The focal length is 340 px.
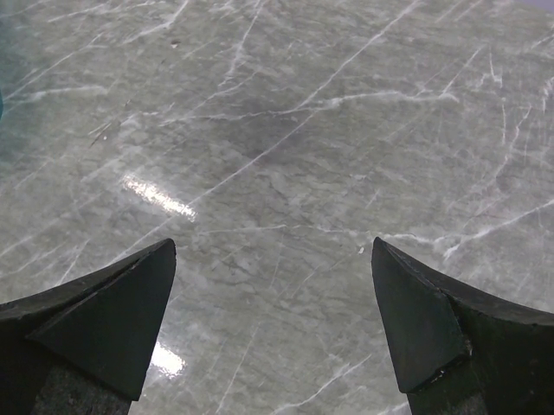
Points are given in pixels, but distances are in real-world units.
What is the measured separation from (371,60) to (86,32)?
396 millimetres

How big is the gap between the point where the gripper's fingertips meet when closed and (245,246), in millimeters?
213

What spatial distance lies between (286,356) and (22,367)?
284mm

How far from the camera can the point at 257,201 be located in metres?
0.375

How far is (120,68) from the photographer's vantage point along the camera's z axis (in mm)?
447

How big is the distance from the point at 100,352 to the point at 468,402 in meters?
0.091

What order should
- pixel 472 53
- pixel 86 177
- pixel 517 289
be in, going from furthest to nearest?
pixel 472 53 → pixel 86 177 → pixel 517 289

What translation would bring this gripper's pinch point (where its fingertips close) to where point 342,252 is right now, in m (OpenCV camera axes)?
(0.066, 0.029, 0.203)

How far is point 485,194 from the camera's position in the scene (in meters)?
0.368

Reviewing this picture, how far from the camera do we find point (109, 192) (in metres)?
0.385

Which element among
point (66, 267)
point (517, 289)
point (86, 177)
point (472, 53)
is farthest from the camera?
point (472, 53)

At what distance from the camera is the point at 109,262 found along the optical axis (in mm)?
357

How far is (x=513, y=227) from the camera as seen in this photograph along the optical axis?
35.5cm

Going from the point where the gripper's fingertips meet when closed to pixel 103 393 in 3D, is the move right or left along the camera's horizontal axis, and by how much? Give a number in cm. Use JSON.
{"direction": "left", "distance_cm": 4.4}

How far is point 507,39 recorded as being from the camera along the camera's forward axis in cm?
44.2

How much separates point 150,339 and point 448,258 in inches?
12.27

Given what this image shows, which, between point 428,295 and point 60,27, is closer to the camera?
point 428,295

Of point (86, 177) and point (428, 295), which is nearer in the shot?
point (428, 295)

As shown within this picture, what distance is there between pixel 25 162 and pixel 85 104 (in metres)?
0.099

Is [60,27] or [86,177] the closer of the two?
[86,177]

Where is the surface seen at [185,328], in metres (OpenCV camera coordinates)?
(-0.096, 0.120, 0.331)

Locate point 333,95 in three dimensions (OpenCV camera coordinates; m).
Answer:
(0.062, -0.137, 0.420)

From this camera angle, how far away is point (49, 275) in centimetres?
35.4

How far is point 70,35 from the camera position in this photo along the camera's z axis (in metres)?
0.472

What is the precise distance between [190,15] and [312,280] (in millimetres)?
402

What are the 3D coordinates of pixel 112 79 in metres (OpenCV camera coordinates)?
(-0.225, -0.166, 0.441)

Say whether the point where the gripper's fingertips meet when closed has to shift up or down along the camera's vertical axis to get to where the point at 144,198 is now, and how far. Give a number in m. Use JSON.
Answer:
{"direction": "up", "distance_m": 0.027}
